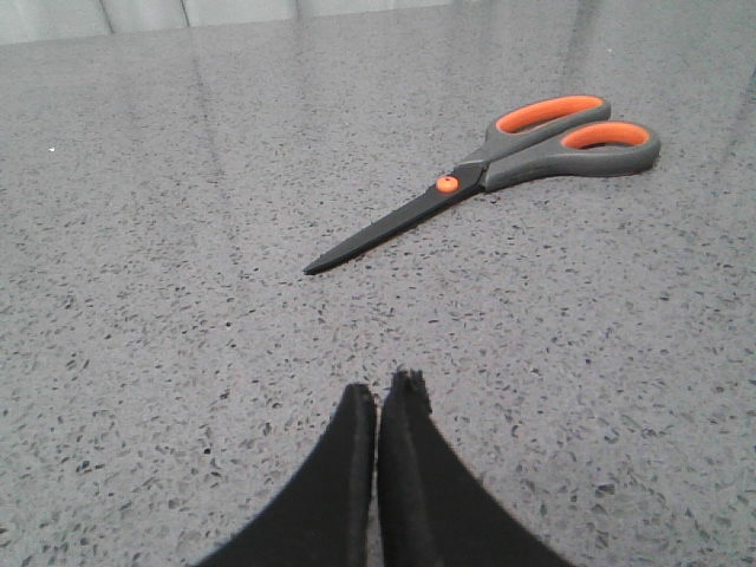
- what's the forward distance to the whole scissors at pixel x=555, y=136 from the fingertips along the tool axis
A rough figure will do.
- 19 cm
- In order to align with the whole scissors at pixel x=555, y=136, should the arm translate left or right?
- right
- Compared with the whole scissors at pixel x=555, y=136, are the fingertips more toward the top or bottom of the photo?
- bottom
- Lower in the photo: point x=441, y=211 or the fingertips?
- the fingertips
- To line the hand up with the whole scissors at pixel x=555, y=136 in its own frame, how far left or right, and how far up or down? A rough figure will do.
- right: 9 cm, up: 3 cm
